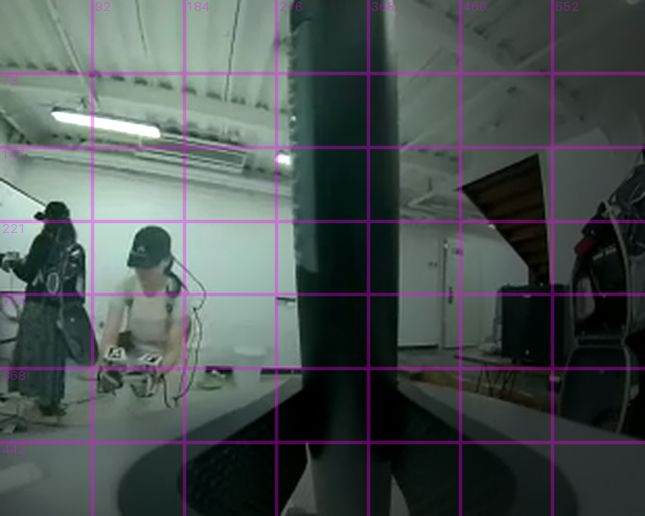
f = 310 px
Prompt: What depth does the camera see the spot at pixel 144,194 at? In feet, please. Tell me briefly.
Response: Estimated at 13.0 ft.

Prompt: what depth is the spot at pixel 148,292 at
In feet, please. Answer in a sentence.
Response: That's 4.8 ft.

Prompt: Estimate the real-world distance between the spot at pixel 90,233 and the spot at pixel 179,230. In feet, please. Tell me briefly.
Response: Around 4.0 ft, point to point.

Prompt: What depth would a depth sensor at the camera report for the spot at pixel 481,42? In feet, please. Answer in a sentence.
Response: The camera is 5.6 ft from the spot at pixel 481,42.

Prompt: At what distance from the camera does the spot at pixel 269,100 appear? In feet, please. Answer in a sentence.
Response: The depth is 9.4 ft.

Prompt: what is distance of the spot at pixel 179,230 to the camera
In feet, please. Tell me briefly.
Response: Roughly 13.4 ft.

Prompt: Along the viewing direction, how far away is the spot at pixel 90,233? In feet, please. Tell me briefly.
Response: 12.2 ft.

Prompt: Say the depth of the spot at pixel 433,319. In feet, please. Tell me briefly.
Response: Depth: 16.8 ft.

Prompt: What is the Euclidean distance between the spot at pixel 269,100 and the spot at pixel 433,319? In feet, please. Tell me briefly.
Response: roughly 13.8 ft

